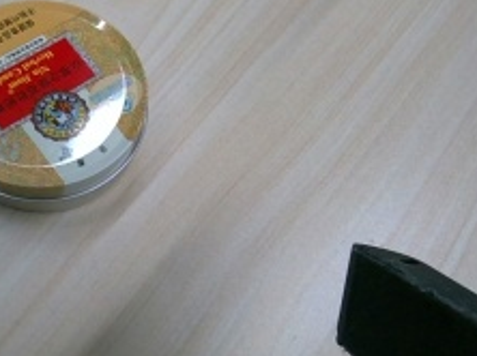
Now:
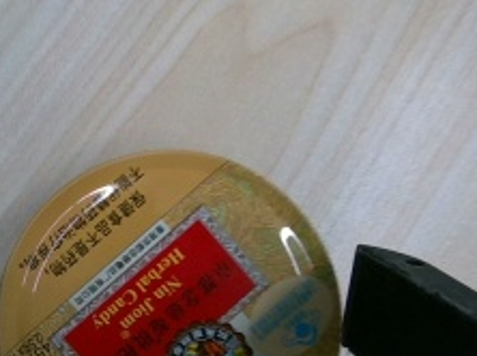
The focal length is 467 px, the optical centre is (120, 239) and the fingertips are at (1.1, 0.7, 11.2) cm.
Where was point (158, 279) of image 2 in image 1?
[36, 64]
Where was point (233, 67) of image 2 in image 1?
[111, 0]
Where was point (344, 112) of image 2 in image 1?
[179, 31]
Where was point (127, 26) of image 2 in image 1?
out of view
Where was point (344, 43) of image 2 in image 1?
out of view
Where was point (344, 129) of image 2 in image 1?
[179, 40]
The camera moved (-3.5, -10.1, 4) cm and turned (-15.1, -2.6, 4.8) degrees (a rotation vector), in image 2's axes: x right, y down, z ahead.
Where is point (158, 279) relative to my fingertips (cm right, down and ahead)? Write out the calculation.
In image 1: (36, 64)
Lens distortion: small
Without the rotation = (36, 64) rotated by (15.1, 2.6, -4.8) degrees = (25, -85)
Shift in y = -85 - 279 = -364 px
Pixels from centre = -85 - 239 = -324 px
Depth = (focal length * move down - pixels from centre * move ahead) / shift = (467 * (-10.1) - (-324) * 4) / (-364) = (-4716.7 - (-1296)) / (-364) = -3420.7 / (-364) = 9.4 cm
Right of the camera = (x - centre x) * depth / focal length = (158 - 120) * 9.4 / 467 = 0.8 cm
Down from the camera = (y - centre y) * depth / focal length = (279 - 239) * 9.4 / 467 = 0.8 cm
From the fingertips = (right, down, depth) - fingertips = (0.8, 0.8, 9.4) - (1.1, 0.7, 11.2) = (-0.3, 0.1, -1.8) cm
Would the fingertips close on that exact spot? yes
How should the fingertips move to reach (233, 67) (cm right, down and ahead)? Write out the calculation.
In image 1: (111, 0)
Lens distortion: small
Without the rotation = (111, 0) rotated by (15.1, 2.6, -4.8) degrees = (103, -183)
Shift in y = -183 - 67 = -250 px
Pixels from centre = -183 - 239 = -422 px
Depth = (focal length * move down - pixels from centre * move ahead) / shift = (467 * (-10.1) - (-422) * 4) / (-250) = (-4716.7 - (-1688)) / (-250) = -3028.7 / (-250) = 12.1 cm
Right of the camera = (x - centre x) * depth / focal length = (233 - 120) * 12.1 / 467 = 2.9 cm
Down from the camera = (y - centre y) * depth / focal length = (67 - 239) * 12.1 / 467 = -4.5 cm
From the fingertips = (right, down, depth) - fingertips = (2.9, -4.5, 12.1) - (1.1, 0.7, 11.2) = (1.8, -5.2, 0.9) cm
Would the fingertips close on that exact spot? no
